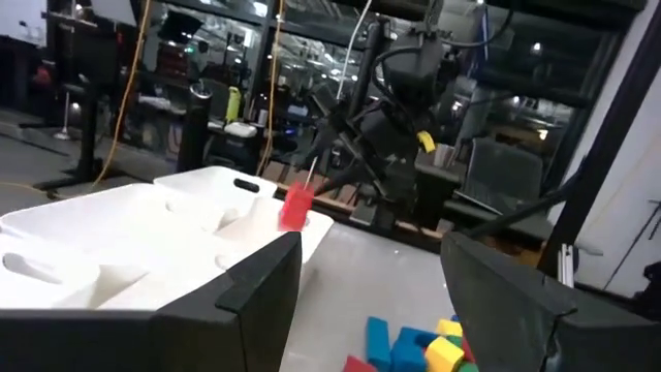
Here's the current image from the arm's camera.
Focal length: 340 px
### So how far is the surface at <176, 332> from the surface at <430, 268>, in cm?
Roughly 66.4 cm in a straight line.

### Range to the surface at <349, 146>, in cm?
Close to 43.2 cm.

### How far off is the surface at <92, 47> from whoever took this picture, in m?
Maybe 2.376 m.

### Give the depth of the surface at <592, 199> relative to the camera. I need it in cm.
About 66.9 cm from the camera.

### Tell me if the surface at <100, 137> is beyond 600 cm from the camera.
No

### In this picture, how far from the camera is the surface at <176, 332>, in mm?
Around 42 mm.

